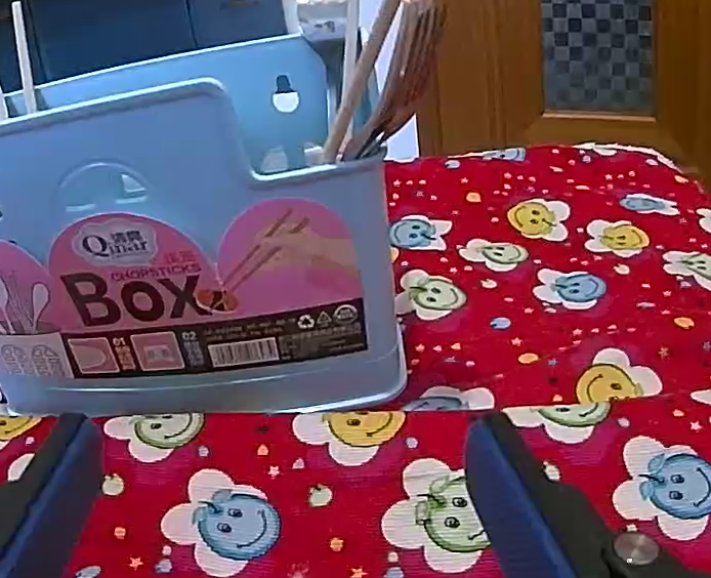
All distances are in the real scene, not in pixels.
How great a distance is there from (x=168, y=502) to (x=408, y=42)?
16.7 cm

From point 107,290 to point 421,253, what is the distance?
185 mm

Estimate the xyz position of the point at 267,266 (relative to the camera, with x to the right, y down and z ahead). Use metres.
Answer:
(-0.031, -0.008, 0.220)

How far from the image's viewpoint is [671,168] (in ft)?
1.311

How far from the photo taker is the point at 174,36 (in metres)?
1.007

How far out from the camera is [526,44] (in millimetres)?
1239

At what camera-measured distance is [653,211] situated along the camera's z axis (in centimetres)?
35.3

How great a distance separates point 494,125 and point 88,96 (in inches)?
48.28

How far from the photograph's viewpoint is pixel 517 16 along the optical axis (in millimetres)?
1214

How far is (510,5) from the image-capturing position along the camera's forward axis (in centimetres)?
120.6

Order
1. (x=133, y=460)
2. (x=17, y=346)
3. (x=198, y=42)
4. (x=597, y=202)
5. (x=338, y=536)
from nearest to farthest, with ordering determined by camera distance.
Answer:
(x=338, y=536), (x=133, y=460), (x=17, y=346), (x=597, y=202), (x=198, y=42)

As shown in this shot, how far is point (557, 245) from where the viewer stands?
1.131ft

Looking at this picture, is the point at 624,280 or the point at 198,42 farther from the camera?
the point at 198,42

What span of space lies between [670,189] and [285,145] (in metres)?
0.266

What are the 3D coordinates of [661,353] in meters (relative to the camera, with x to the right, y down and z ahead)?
(0.134, 0.029, 0.251)

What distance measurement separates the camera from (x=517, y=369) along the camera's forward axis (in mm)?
259

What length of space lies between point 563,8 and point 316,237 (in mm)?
1206

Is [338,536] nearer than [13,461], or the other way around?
[338,536]

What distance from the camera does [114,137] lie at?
0.189 meters

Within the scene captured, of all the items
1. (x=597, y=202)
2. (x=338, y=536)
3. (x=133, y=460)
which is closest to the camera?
(x=338, y=536)

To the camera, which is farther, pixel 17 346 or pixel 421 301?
pixel 421 301

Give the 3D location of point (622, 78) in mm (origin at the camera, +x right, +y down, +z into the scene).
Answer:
(586, -441, 1216)

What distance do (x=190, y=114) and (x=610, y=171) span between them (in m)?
0.311
